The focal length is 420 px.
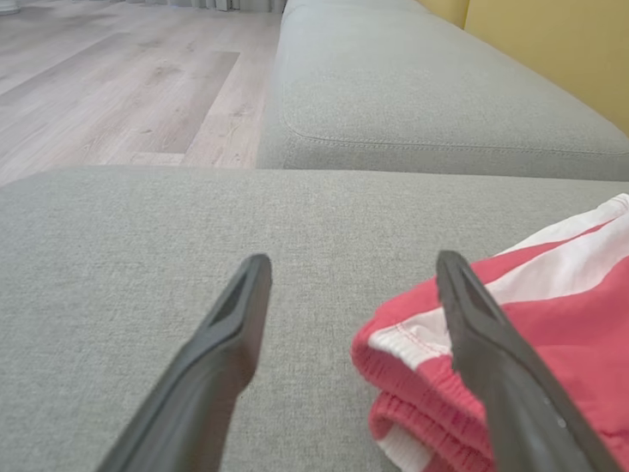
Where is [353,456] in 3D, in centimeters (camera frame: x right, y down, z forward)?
(1.6, 8.7, 16.4)

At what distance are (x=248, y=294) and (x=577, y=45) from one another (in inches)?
38.19

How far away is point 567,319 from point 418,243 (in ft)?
0.355

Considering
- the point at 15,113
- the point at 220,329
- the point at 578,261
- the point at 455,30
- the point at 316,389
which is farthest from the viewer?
the point at 15,113

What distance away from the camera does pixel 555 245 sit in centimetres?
23.7

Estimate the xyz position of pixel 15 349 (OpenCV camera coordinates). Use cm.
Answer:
(-14.2, 5.4, 20.9)

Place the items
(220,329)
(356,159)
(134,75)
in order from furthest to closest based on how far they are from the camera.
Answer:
(134,75), (356,159), (220,329)

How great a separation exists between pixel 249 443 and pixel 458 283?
0.398 ft

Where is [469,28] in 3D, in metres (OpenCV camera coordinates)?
(0.521, -0.698, 1.350)

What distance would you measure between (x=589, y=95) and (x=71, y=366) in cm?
89.5

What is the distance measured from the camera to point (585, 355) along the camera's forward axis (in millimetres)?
161

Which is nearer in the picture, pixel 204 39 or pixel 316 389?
pixel 316 389

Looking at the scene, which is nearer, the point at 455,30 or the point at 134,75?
the point at 455,30

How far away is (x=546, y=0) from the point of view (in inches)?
35.58

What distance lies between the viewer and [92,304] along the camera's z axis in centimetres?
23.3

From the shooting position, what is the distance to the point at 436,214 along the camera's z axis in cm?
31.2

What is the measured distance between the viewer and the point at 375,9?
4.157ft

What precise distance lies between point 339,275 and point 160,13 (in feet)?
11.216

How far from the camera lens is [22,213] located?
1.032 ft

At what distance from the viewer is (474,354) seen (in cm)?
8.0

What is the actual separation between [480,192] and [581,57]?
647 mm

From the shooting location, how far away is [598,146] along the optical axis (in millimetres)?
559
